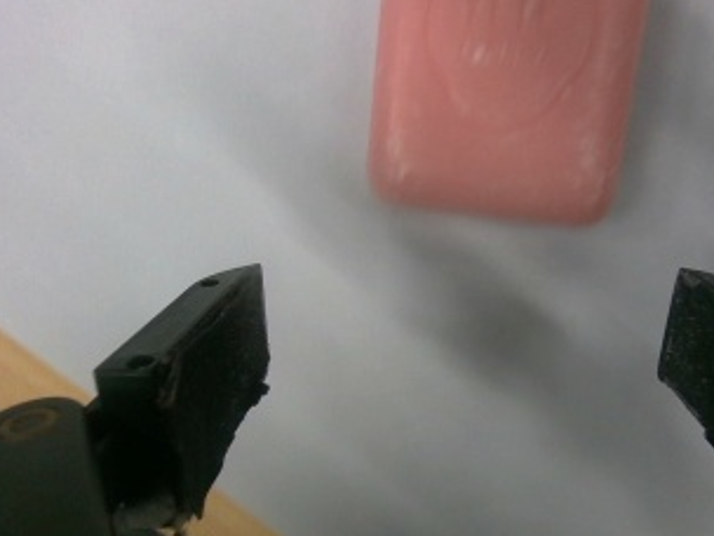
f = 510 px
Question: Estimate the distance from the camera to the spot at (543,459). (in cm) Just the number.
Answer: 14.6

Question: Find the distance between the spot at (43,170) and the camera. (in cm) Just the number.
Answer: 15.7

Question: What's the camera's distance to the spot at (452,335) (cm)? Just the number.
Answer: 14.3

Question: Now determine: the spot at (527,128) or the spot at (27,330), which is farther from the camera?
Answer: spot at (27,330)

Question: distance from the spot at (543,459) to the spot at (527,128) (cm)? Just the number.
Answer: 9.9

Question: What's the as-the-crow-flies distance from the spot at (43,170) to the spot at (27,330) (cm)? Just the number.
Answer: 5.1

